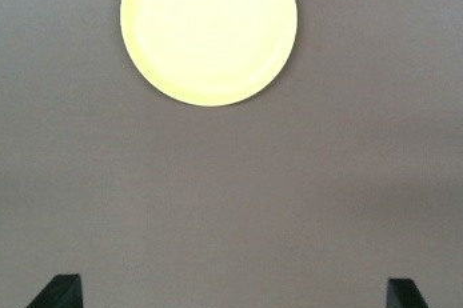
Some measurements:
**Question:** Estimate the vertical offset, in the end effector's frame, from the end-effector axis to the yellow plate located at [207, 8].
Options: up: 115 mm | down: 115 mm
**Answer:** up: 115 mm

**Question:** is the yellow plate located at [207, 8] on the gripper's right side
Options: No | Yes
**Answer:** No

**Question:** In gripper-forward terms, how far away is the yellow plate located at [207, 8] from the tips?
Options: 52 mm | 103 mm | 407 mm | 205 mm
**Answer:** 407 mm

